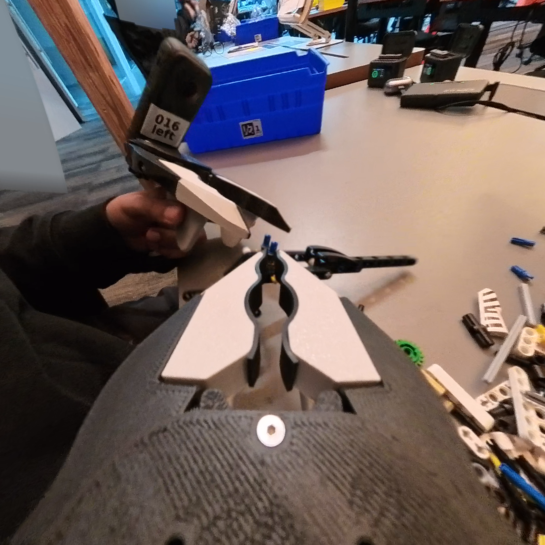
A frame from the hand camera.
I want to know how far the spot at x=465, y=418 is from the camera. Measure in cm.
approximately 13.7 cm
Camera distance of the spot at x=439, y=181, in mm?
approximately 295 mm
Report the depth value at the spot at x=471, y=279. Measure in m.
approximately 0.199 m
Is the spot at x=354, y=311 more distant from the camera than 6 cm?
yep
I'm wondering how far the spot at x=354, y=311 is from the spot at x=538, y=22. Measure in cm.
approximately 216.7 cm
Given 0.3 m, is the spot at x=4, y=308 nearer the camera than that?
yep
